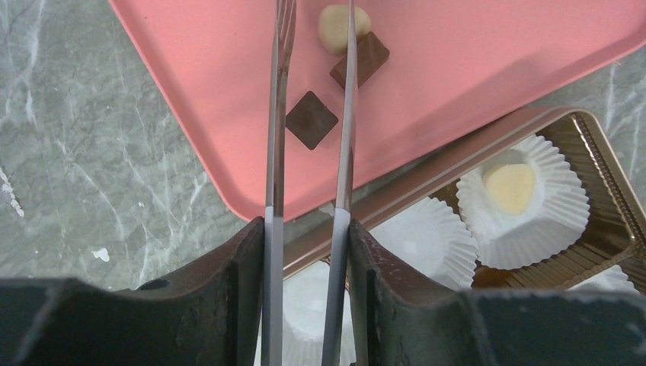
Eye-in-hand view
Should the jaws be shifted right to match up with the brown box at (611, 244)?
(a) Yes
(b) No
(a) Yes
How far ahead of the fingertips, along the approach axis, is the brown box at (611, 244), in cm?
1.6 centimetres
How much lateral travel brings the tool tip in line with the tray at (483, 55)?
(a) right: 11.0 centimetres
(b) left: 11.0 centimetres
(a) right: 11.0 centimetres
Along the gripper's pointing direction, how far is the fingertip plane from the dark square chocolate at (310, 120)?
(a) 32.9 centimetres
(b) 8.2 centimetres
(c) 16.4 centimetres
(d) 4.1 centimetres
(b) 8.2 centimetres
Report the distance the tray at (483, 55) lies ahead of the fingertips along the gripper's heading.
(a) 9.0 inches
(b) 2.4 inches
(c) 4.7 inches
(c) 4.7 inches
